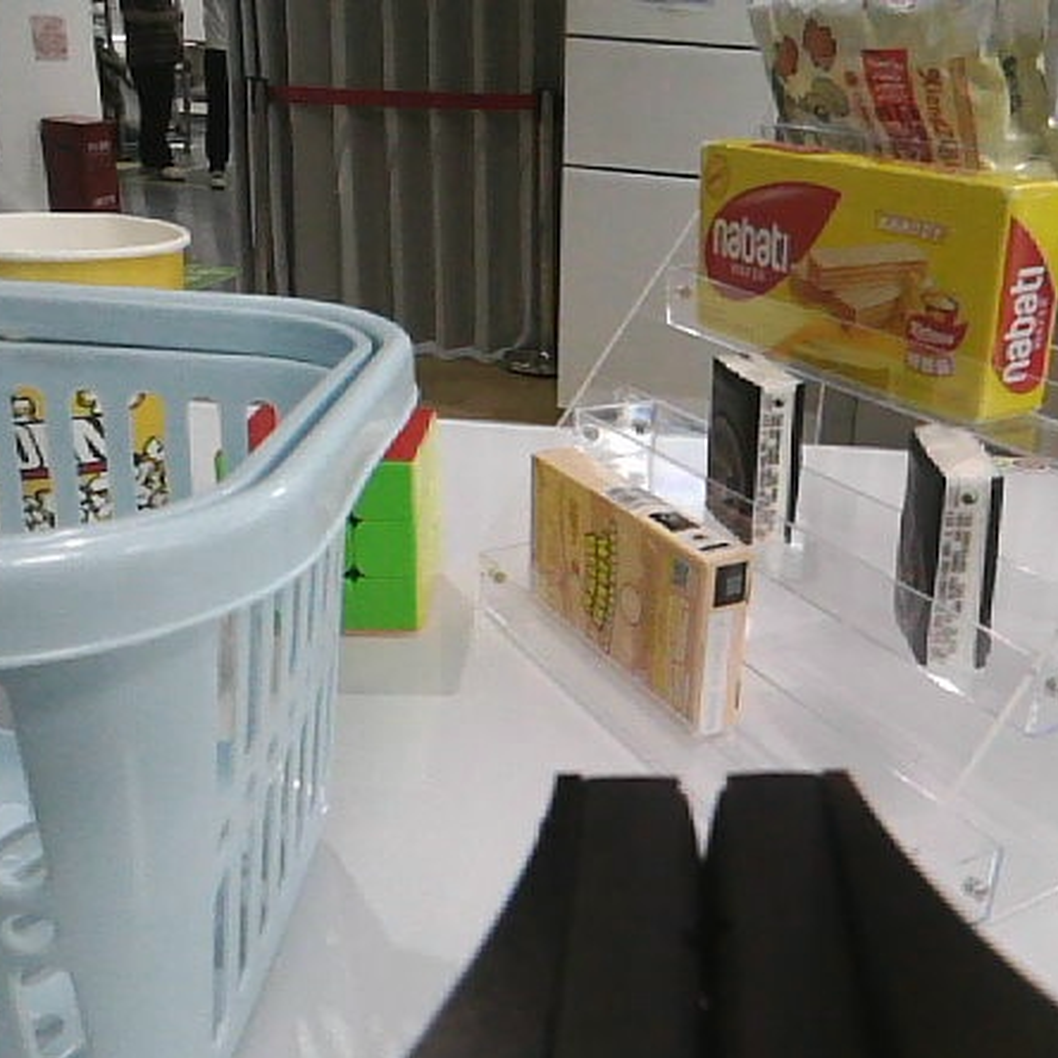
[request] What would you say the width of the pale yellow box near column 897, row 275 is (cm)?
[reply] 9.2 centimeters.
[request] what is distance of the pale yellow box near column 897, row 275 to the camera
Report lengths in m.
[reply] 0.477 meters.
